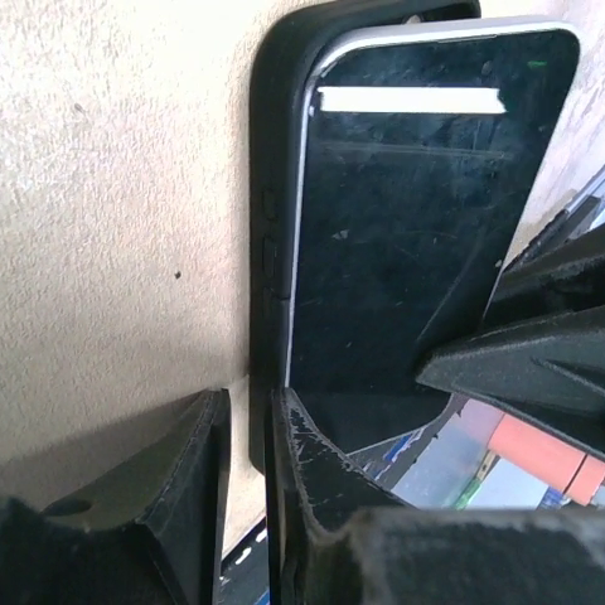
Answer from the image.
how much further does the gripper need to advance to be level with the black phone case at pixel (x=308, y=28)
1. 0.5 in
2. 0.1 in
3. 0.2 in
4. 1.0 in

4.

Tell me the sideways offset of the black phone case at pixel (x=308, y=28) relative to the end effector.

0.5 in right

